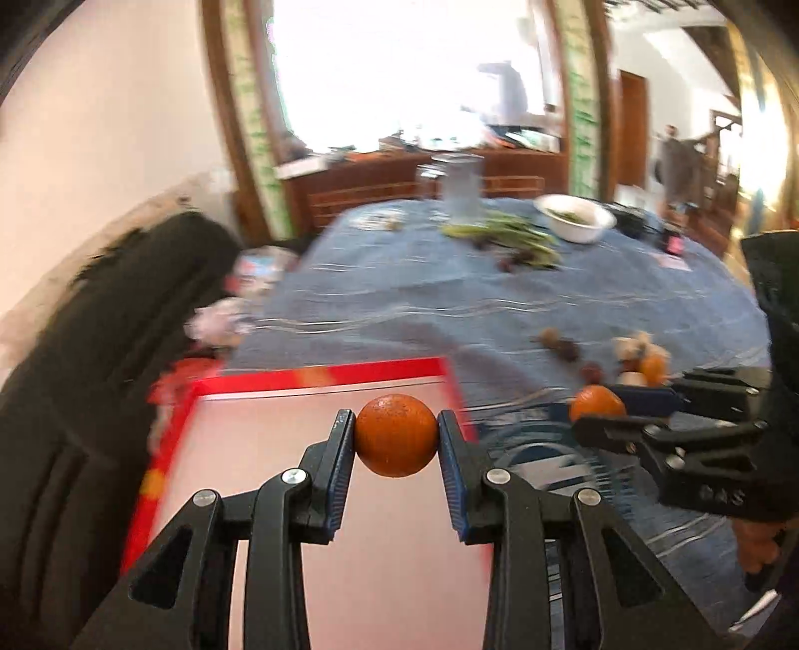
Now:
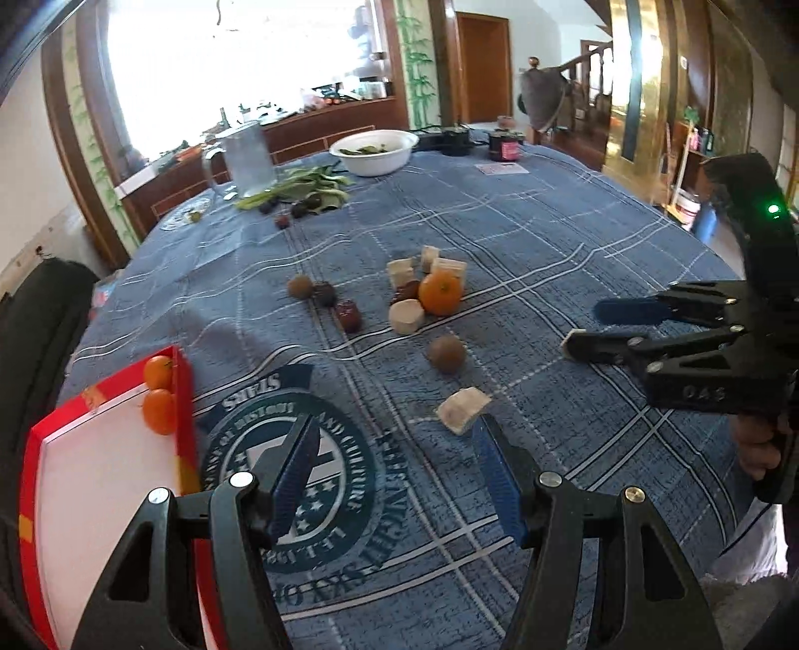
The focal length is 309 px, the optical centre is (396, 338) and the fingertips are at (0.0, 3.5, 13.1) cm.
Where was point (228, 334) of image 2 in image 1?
[487, 360]
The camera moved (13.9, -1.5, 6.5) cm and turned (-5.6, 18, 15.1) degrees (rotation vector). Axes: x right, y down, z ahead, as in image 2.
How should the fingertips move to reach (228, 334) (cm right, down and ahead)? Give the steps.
Same point in image 1: (487, 360)
Lens distortion: too large to triangulate
Estimated depth ≈ 23.3 cm
Right of the camera ≈ -14.1 cm
Down from the camera ≈ -0.4 cm
From the fingertips = (right, down, depth) − fingertips = (-14.1, -0.4, 23.3) − (0.0, 3.5, 13.1) = (-14.1, -3.9, 10.2) cm
Would closing now pinch that exact spot? no
